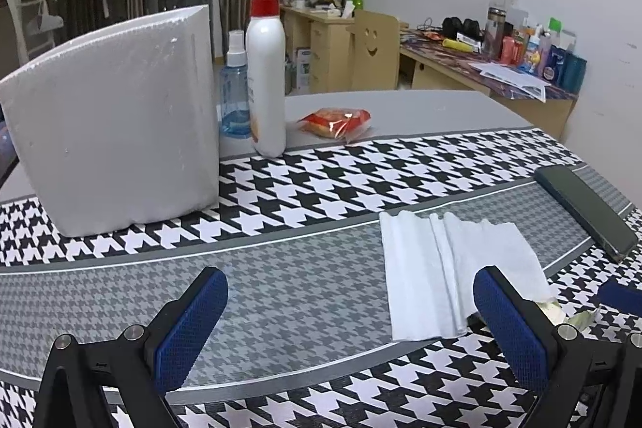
> Going by the photo, to move the tissues to where the green pack is, would you go right or left? Format: JSON
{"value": "right"}
> Would getting the blue spray bottle near 234,97 to the tissues involve moving it closer to the camera or farther from the camera? Format: JSON
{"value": "closer"}
> In the image, is the white foam box near 115,126 down or up with respect to the green pack? Format: JSON
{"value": "up"}
> In which horizontal direction must the white foam box near 115,126 be translated to be centred in the frame? Format: JSON
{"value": "right"}
> For the green pack to end up at the red-capped lotion bottle near 265,77, does it shift right or left? Format: JSON
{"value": "left"}
> Is the green pack to the left or right of the red snack packet in the image? Format: JSON
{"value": "right"}
